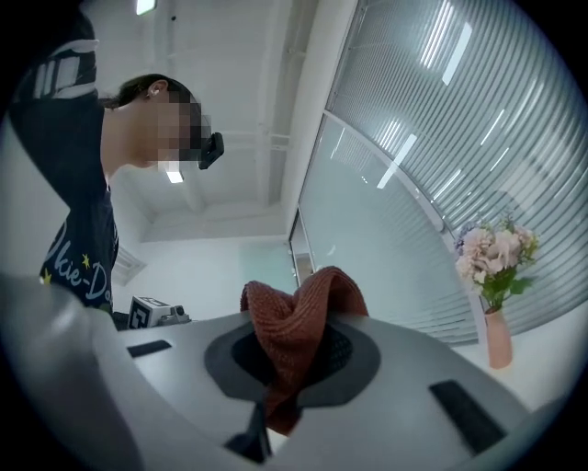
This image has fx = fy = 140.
The spot at pixel (401, 132) lies at roughly 41 centimetres from the camera.
The actual distance between the spot at pixel (327, 138) and the spot at pixel (294, 279) is close to 204 centimetres.
A straight line from the spot at pixel (195, 309) to the spot at pixel (236, 234) would be 151 centimetres long.
The spot at pixel (195, 309) is at a depth of 174 centimetres.
